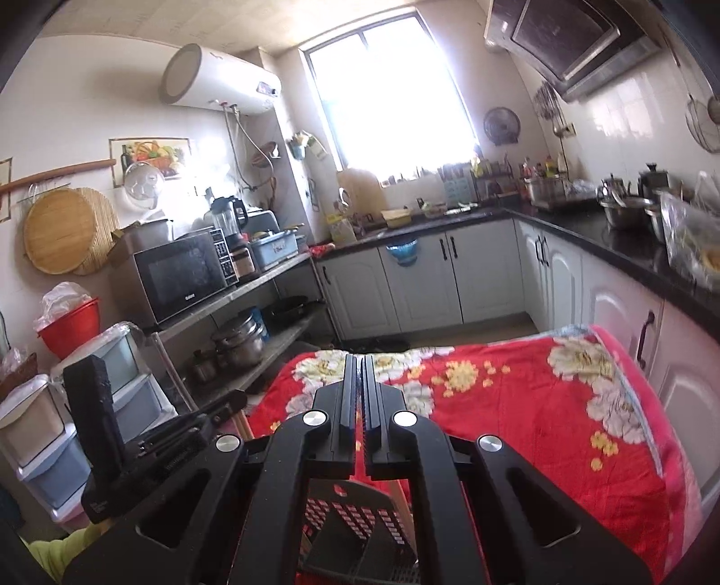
1. I need to know which is nearer the camera, the spot at <313, 416> or the spot at <537, 143>.
the spot at <313, 416>
2. How far is the spot at <268, 416> from me, looking through this camera?
54.0 centimetres
3. Please give distance of the spot at <268, 416> from the spot at <433, 452>.
56.9 centimetres
